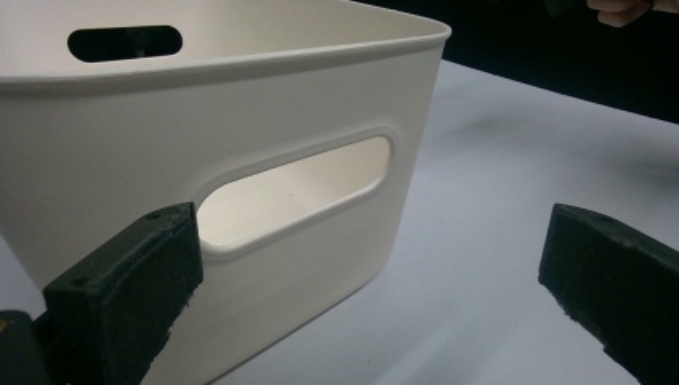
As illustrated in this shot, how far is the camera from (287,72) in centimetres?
10.6

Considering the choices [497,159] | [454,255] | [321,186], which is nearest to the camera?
[454,255]

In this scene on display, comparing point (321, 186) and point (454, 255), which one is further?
point (321, 186)

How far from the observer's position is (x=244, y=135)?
4.25 inches

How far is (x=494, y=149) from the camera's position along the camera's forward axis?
1.287 ft

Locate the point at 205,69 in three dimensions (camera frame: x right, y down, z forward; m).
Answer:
(-0.035, -0.032, 0.090)

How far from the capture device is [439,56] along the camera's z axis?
15.3cm

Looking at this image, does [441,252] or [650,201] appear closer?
[441,252]

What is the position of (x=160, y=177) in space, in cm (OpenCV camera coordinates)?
(-5.0, -0.4, 9.7)

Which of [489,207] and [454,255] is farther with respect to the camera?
[489,207]

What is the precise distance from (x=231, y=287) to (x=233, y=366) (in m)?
0.057

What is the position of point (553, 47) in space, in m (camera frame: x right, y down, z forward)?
(0.366, -0.249, 0.592)

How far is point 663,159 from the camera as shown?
0.397 metres

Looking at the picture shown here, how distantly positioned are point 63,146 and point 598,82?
706mm

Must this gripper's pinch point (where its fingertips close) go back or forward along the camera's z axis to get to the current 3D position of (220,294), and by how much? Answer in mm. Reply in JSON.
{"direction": "forward", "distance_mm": 21}

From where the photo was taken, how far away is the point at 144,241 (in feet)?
0.215

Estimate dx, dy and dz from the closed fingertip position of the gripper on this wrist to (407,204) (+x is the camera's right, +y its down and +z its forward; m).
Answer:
(0.048, 0.003, 0.183)

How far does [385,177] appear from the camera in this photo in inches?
6.68

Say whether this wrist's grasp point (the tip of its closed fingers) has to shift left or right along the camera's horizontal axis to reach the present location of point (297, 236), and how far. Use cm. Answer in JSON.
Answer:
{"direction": "left", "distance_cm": 2.8}

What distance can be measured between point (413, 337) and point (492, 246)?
0.352ft

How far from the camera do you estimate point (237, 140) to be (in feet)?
0.351

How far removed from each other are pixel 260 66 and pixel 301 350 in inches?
5.73

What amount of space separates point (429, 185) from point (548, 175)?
5.18 inches

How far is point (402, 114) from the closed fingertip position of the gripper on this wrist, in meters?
0.062

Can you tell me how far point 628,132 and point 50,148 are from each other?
59.1cm

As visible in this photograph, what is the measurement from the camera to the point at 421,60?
144mm

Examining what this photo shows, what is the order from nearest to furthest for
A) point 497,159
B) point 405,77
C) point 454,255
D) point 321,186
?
point 405,77, point 454,255, point 321,186, point 497,159
